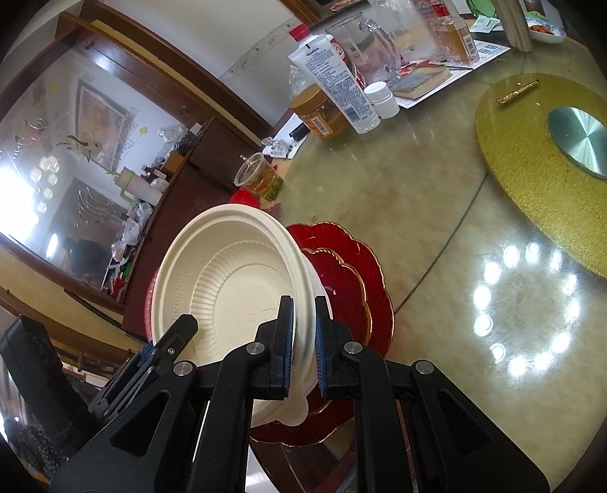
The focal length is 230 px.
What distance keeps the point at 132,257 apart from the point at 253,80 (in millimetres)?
1439

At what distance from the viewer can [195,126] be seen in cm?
122.2

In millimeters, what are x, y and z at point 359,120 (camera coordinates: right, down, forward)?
(84, -180, 292)

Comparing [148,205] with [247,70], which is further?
[247,70]

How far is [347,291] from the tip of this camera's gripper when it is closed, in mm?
65

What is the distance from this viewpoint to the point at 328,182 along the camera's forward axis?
348 mm

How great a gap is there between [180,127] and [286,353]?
1365 millimetres

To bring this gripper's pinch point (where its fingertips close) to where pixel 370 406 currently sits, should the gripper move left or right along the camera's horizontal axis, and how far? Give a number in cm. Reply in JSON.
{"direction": "right", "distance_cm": 1.8}

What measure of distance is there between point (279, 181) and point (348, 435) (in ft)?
1.32

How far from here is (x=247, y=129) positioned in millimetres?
1508

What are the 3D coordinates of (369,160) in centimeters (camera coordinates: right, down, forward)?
(10.0, -12.5, 31.2)

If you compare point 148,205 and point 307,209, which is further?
point 148,205

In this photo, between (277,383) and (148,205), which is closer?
(277,383)

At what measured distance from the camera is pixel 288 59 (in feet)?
3.92

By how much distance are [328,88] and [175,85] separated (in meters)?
1.32

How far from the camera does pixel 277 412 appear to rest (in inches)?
4.08

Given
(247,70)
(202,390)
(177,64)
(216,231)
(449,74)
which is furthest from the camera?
(247,70)

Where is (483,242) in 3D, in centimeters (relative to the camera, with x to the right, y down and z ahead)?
(17.2, -0.5, 17.1)

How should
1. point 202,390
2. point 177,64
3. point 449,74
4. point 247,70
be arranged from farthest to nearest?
point 247,70, point 177,64, point 449,74, point 202,390

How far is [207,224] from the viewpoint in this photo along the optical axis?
0.570 feet

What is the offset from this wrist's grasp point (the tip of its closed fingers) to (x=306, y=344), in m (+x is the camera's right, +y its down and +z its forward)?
(0.002, 0.010, -0.022)

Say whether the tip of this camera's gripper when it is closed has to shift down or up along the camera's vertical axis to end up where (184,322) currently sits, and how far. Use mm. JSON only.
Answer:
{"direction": "down", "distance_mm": 22}

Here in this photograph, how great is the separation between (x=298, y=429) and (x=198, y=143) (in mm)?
1334

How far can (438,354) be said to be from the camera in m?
0.16

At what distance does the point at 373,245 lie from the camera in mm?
253

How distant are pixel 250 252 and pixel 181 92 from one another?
145.0 cm

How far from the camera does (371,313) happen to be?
155 mm
